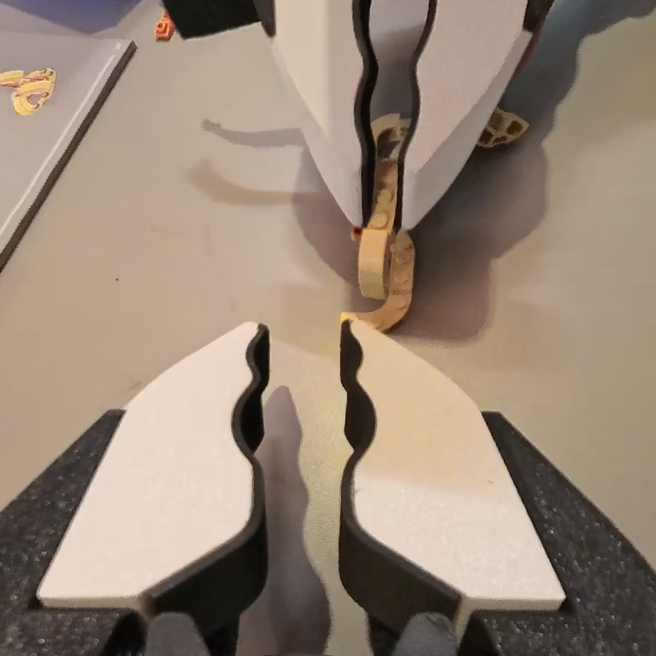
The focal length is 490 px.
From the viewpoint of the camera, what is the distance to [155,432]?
0.086 meters

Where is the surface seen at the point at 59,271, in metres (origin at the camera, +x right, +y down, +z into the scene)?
(-0.113, -0.022, 0.202)

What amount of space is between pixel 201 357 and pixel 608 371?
126 millimetres

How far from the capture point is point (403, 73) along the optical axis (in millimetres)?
227

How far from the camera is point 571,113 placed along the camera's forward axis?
0.671 feet

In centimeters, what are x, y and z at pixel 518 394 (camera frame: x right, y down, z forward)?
(6.0, 2.2, 15.6)

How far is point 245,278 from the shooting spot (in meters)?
0.189

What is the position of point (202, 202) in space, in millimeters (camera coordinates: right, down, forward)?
(-54, -51, 209)

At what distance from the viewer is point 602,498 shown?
0.139 meters

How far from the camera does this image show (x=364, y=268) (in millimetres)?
153

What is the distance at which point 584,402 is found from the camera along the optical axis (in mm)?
153

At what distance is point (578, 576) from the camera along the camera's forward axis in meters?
0.064

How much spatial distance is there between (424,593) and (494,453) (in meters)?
0.030

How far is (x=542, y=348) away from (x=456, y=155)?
68 millimetres

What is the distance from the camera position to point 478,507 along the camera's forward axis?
74 millimetres
